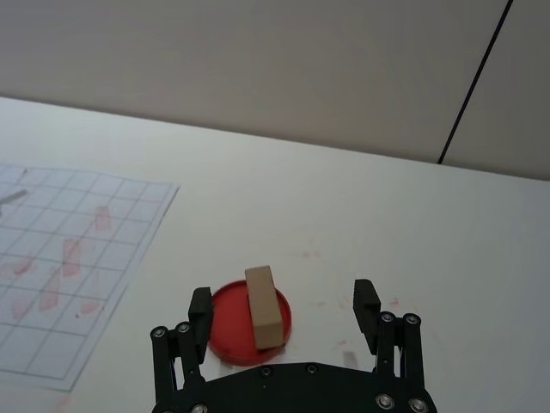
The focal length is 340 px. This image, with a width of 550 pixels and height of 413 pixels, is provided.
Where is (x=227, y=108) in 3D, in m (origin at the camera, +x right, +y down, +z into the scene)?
(-0.064, -0.126, 0.435)

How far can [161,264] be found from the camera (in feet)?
0.981

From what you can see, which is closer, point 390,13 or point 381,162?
point 390,13

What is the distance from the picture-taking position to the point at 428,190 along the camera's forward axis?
39.4cm

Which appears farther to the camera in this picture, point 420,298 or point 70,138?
point 70,138

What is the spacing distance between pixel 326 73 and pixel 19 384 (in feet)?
1.298

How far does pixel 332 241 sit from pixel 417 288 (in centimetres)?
8.7

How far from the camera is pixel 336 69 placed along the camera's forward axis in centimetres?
38.2

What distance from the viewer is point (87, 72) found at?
431 mm

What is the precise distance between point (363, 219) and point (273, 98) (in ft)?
0.610

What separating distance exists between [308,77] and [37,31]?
33.4 cm

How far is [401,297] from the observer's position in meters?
0.291

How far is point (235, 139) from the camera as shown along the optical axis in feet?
1.410

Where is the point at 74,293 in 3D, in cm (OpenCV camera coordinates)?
(-16.6, 7.2, 27.4)

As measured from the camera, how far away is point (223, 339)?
0.850 feet

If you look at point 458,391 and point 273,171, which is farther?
point 273,171

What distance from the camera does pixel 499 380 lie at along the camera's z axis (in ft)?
0.843

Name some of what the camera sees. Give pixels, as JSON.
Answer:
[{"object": "stamp", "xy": [264, 305]}]
